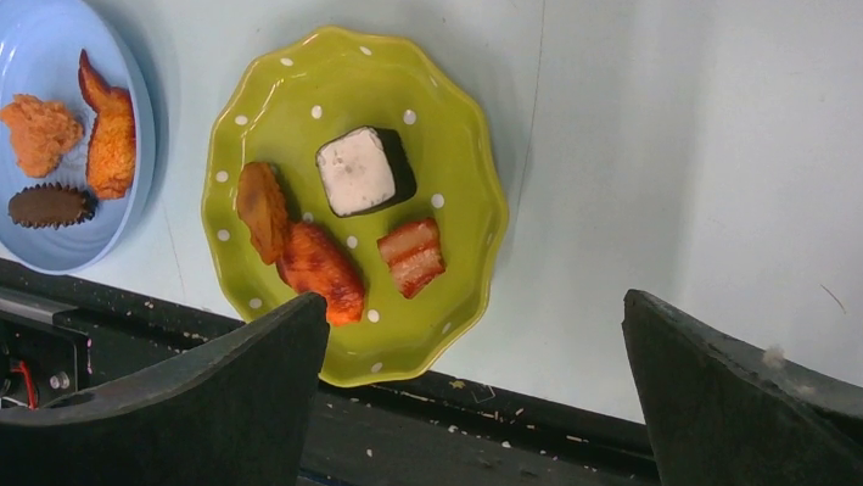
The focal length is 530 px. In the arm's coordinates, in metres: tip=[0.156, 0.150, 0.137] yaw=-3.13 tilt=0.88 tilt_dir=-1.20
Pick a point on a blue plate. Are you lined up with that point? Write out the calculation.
Blue plate: at (37, 27)
Where the gripper would land, going straight down: (573, 258)
Offset right in the picture ≈ -0.384 m
Offset up in the picture ≈ 0.155 m
Picture right, in the arm's axes = (cos(yaw), sin(yaw)) = (cos(-3.13), sin(-3.13)) = (-1.000, -0.012)
Picture up, in the arm's axes = (-sin(yaw), cos(yaw)) = (0.012, -1.000)
Move = offset right * picture right + offset up * picture up = -0.384 * (-1.000, -0.012) + 0.155 * (0.012, -1.000) = (0.386, -0.150) m
Target = tip + move = (0.156, 0.150) + (0.386, -0.150) = (0.542, 0.000) m
Length of the move = sqrt(0.386^2 + (-0.150)^2) = 0.414 m
Lined up (within 0.02 m)? 0.414 >= 0.02, so no
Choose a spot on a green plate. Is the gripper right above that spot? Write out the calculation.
Green plate: at (345, 82)
Where the gripper would land, going straight down: (573, 258)
Offset right in the picture ≈ -0.126 m
Offset up in the picture ≈ 0.095 m
Picture right, in the arm's axes = (cos(yaw), sin(yaw)) = (cos(-3.13), sin(-3.13)) = (-1.000, -0.012)
Picture up, in the arm's axes = (-sin(yaw), cos(yaw)) = (0.012, -1.000)
Move = offset right * picture right + offset up * picture up = -0.126 * (-1.000, -0.012) + 0.095 * (0.012, -1.000) = (0.127, -0.093) m
Target = tip + move = (0.156, 0.150) + (0.127, -0.093) = (0.283, 0.057) m
Length of the move = sqrt(0.127^2 + (-0.093)^2) = 0.157 m
Lined up (within 0.02 m)? 0.157 >= 0.02, so no
